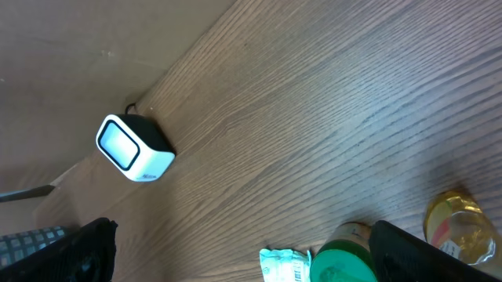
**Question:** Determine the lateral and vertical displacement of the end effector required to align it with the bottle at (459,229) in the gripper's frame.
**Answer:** 168 mm right / 78 mm down

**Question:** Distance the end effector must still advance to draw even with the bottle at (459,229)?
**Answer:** 83 mm

